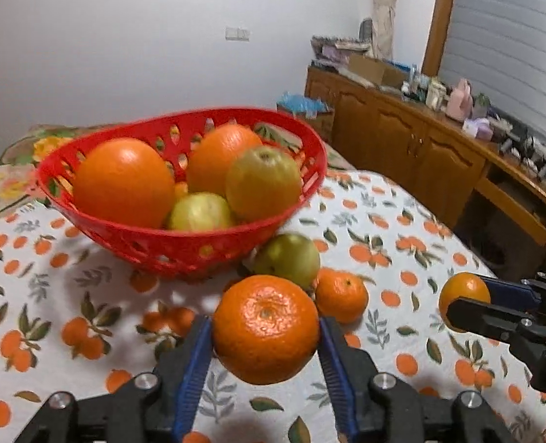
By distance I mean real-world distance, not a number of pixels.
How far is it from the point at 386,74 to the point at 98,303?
1815 mm

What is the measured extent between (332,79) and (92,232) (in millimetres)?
2067

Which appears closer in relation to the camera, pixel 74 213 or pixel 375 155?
pixel 74 213

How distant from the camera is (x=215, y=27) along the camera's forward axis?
1703 mm

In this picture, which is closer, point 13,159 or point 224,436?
point 224,436

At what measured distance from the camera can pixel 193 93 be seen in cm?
194.9

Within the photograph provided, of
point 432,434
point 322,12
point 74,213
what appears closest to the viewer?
point 432,434

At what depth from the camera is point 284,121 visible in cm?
31.0

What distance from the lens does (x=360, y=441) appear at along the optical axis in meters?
0.060

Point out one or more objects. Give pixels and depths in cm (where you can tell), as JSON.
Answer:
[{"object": "large mandarin", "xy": [265, 329], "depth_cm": 10.5}, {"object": "tabletop", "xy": [24, 385]}, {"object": "small mandarin", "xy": [341, 295], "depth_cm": 21.7}, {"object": "green apple", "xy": [287, 260], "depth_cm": 22.0}, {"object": "wooden sideboard", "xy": [415, 150], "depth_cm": 138.6}, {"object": "red perforated basket", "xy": [191, 248], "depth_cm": 16.9}]

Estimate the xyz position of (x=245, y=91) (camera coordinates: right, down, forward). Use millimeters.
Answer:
(-198, -975, 2096)

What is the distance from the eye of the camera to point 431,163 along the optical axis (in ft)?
4.288

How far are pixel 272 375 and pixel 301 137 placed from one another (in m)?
0.240

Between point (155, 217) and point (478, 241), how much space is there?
67.45 inches

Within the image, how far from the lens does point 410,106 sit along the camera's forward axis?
1384mm

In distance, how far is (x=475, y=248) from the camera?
1370 millimetres

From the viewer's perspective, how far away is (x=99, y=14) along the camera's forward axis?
4.301 feet

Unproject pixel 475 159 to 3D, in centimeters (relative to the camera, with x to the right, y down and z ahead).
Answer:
(87.9, -28.7, 107.4)
